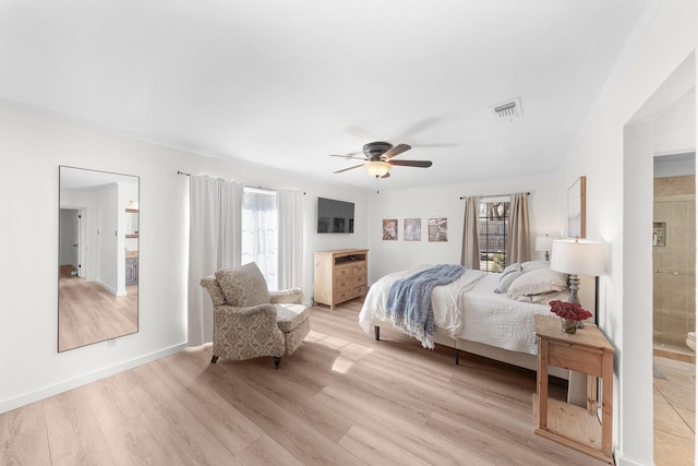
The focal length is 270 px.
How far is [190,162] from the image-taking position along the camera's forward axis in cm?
317

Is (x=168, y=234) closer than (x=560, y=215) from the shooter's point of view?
Yes

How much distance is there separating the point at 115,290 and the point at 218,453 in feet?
6.51

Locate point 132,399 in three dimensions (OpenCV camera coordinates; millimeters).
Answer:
(-1790, 1380, 2205)

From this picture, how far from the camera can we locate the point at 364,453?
5.52 ft

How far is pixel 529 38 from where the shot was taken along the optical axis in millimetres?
1354

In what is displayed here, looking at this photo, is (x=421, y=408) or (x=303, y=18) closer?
(x=303, y=18)

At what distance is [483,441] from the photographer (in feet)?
5.85

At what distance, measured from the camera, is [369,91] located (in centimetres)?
186

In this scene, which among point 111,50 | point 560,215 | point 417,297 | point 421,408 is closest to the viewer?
point 111,50

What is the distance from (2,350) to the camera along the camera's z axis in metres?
2.04

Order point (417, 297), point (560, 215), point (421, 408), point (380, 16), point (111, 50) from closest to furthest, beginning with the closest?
point (380, 16) < point (111, 50) < point (421, 408) < point (417, 297) < point (560, 215)

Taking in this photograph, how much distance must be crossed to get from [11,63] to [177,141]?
1.34m

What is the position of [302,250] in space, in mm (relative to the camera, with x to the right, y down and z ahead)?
(-817, 307, 4699)

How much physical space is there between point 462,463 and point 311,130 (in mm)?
2784

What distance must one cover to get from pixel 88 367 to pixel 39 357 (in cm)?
37

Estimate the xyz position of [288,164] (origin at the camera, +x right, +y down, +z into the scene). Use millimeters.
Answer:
(-872, -990, 3842)

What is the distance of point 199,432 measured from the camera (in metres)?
1.85

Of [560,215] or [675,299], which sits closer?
[675,299]

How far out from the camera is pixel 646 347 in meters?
1.50

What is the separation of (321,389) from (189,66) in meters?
2.59

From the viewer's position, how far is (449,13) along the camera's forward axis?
120 cm

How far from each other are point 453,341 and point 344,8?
300 centimetres
